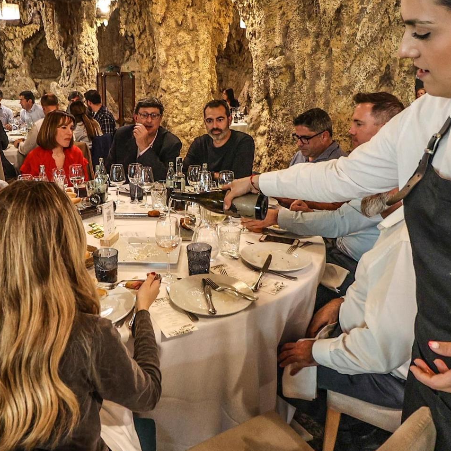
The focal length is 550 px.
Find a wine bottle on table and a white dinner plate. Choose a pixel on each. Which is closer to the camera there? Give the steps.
Wine bottle on table: pixel (235, 208), depth ≈ 184.9 cm
White dinner plate: pixel (220, 299), depth ≈ 158.1 cm
Depths: 158.1 < 184.9
Closer to the camera: white dinner plate
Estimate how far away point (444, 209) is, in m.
1.04
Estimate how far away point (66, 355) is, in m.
1.15
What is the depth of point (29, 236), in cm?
115.0
